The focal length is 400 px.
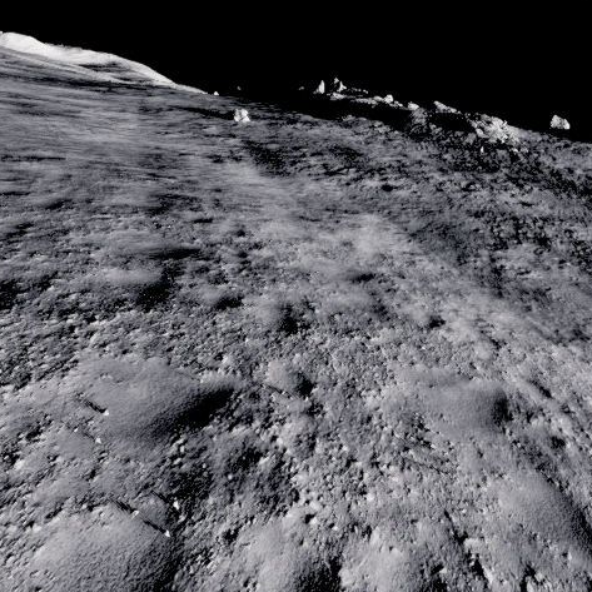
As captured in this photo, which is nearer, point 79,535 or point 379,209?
point 79,535

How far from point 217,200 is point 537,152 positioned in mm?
40644

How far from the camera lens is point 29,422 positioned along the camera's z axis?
3.57m

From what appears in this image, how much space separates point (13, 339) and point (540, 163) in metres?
42.6

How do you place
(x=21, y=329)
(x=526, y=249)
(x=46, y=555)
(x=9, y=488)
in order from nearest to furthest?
(x=46, y=555)
(x=9, y=488)
(x=21, y=329)
(x=526, y=249)

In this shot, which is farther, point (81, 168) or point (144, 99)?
point (144, 99)

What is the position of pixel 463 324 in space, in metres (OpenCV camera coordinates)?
(3.30, 0.52, 8.27)

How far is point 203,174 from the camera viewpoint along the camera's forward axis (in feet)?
48.5

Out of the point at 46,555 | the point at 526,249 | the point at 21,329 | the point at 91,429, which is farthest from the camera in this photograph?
the point at 526,249

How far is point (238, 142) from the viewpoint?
24.5m

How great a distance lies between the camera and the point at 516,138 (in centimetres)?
4386

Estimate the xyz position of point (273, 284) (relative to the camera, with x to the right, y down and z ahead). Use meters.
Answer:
(-0.44, -0.24, 7.56)

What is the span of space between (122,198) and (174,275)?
422 cm

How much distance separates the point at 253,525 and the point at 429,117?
168 ft

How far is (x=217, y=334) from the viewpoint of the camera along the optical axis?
5540 mm

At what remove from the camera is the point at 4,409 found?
359 centimetres

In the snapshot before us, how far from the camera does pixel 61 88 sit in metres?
32.6

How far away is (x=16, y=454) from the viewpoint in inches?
130

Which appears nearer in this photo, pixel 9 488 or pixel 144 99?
pixel 9 488

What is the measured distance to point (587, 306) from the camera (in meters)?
11.6

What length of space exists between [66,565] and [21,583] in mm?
259

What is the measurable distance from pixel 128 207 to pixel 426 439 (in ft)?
25.9

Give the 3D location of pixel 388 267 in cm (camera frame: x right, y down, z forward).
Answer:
(238, -80, 1058)
